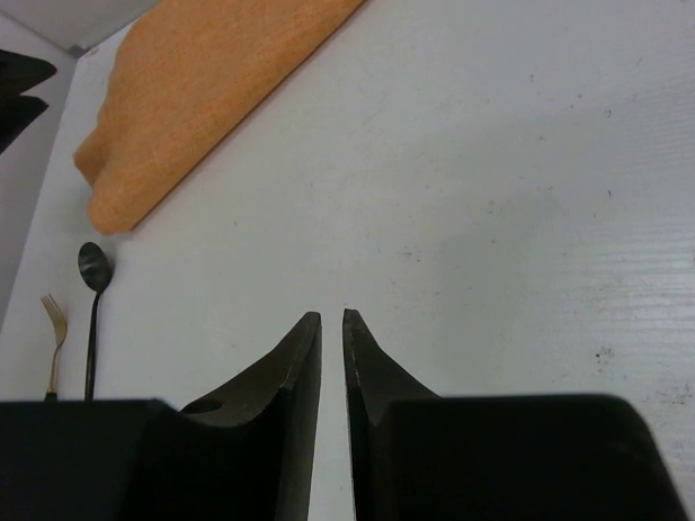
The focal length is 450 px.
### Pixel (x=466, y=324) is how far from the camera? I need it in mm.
around 239 millimetres

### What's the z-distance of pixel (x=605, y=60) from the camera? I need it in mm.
around 234 millimetres

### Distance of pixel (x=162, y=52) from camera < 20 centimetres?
no

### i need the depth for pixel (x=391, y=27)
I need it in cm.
around 32.8 centimetres

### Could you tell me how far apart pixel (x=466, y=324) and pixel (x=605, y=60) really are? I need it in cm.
around 15.8 centimetres

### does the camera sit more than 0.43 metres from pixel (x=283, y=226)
no

